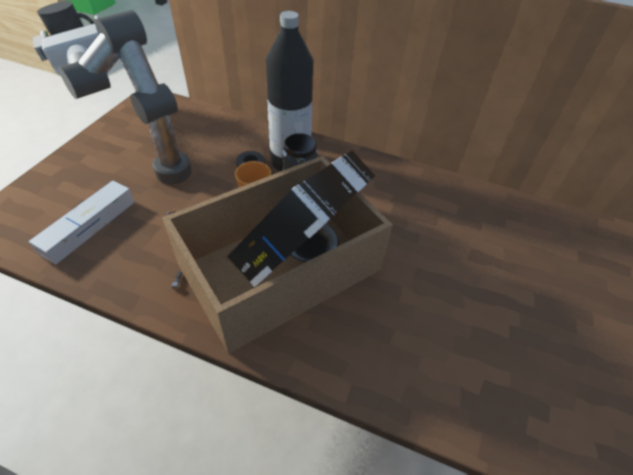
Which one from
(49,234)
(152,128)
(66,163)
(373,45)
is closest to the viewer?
(49,234)

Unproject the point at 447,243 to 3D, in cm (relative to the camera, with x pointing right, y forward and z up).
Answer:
(25.2, 80.3, -1.2)

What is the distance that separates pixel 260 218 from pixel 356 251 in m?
0.211

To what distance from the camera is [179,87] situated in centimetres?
234.3

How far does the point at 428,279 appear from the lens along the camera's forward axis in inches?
29.37

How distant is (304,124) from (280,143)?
66 mm

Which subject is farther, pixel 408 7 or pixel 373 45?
pixel 373 45

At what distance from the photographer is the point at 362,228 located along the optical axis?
734 mm

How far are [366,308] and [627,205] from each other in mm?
784

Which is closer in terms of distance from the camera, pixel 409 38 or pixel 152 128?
pixel 152 128

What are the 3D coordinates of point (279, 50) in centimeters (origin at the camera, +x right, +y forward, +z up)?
(-6.4, 73.3, 32.4)

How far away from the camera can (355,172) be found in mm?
657

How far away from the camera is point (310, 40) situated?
105.0 cm

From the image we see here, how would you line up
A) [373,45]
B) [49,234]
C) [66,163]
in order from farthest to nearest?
[373,45] > [66,163] > [49,234]

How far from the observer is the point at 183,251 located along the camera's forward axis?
2.014 feet

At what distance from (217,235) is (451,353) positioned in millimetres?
436

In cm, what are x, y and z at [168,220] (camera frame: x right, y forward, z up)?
(-22.8, 65.3, 2.7)

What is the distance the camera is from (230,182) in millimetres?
891

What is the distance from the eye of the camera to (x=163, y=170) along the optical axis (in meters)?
0.854

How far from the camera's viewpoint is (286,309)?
2.139 ft

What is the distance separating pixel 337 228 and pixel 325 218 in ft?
0.961

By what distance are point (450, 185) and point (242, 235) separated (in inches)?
18.18
